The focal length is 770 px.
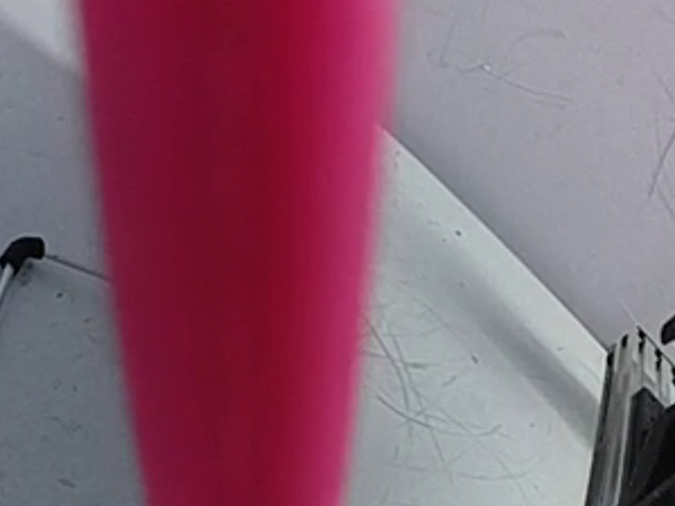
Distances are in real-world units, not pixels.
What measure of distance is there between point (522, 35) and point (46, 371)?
1.903 ft

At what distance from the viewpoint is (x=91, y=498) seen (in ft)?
0.92

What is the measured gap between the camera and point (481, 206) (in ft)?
2.61

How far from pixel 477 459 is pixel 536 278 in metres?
0.32

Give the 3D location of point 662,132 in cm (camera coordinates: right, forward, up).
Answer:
(31.8, 70.3, 12.0)

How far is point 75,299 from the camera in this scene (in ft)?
1.15

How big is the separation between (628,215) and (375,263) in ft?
1.05

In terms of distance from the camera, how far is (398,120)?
0.80m

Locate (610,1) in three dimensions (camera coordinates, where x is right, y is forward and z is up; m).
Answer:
(0.264, 0.683, 0.242)

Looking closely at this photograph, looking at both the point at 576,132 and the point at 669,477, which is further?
the point at 576,132

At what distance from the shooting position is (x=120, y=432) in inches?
12.36

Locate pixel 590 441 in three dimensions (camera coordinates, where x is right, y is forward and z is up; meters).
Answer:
(0.206, 0.586, -0.149)

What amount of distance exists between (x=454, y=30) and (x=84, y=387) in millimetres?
563

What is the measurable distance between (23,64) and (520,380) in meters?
0.43

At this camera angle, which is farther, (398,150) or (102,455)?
(398,150)

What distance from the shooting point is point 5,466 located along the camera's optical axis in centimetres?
26.7

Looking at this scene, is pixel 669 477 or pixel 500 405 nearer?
pixel 669 477

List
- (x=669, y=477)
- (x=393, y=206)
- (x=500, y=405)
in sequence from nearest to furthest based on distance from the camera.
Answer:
1. (x=669, y=477)
2. (x=500, y=405)
3. (x=393, y=206)

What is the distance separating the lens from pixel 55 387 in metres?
0.31

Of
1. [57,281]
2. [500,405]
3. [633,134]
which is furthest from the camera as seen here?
[633,134]

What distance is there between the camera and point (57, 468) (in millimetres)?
281

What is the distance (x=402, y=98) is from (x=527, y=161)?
14.3 cm

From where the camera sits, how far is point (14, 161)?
0.39 metres
